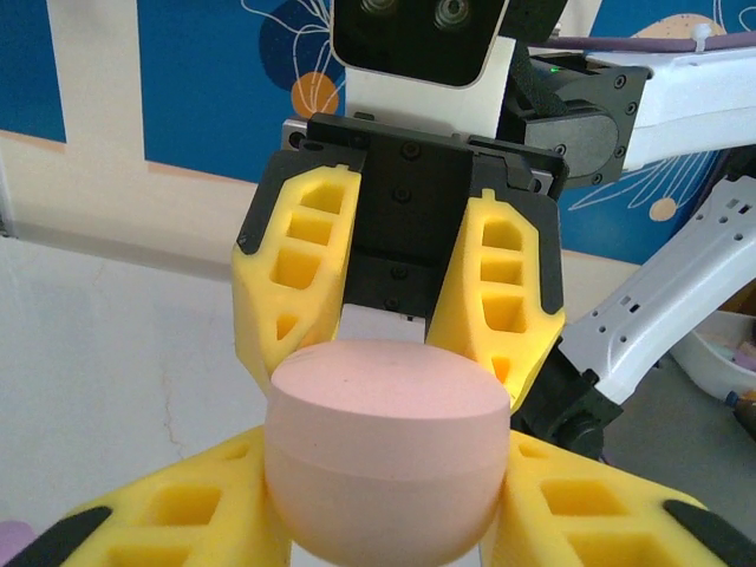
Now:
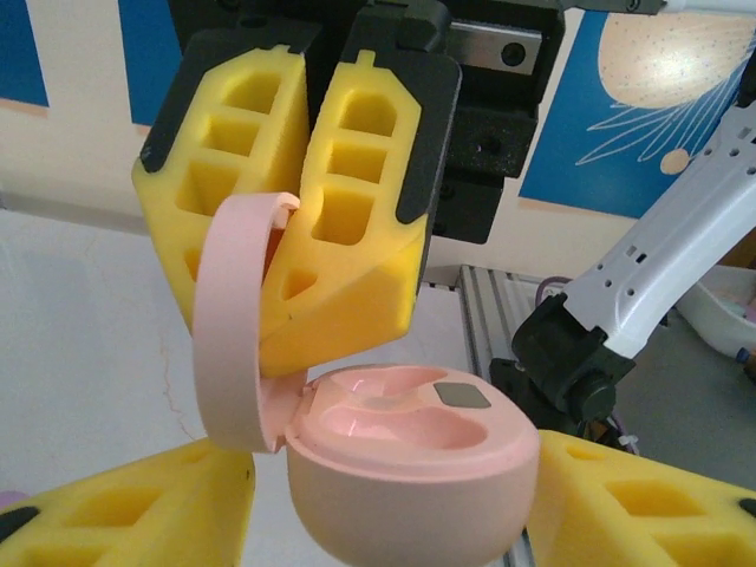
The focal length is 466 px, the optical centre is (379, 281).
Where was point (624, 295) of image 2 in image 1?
[617, 342]
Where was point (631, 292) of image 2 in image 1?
[623, 339]
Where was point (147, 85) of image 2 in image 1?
[161, 125]
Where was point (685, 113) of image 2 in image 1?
[671, 166]
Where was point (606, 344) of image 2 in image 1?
[597, 386]
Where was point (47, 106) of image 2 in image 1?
[65, 143]
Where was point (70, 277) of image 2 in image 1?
[77, 306]
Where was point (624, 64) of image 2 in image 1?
hidden
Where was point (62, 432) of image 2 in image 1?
[63, 462]
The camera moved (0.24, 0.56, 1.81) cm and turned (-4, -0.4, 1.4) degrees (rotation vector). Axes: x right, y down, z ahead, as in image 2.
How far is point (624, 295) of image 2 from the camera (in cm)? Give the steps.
Same point in image 1: (617, 342)
Lens distortion: small
Without the rotation = (617, 342) rotated by (4, 0.4, -1.4) degrees = (621, 303)
Parallax in y = 303 - 295 = 8 px, too small to triangulate
Estimated depth ~ 34.6 cm
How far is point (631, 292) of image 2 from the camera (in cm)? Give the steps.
Same point in image 1: (623, 339)
Lens distortion: small
Without the rotation = (623, 339) rotated by (4, 0.4, -1.4) degrees = (627, 300)
Parallax in y = 300 - 292 = 8 px, too small to triangulate
Estimated depth ~ 34.8 cm
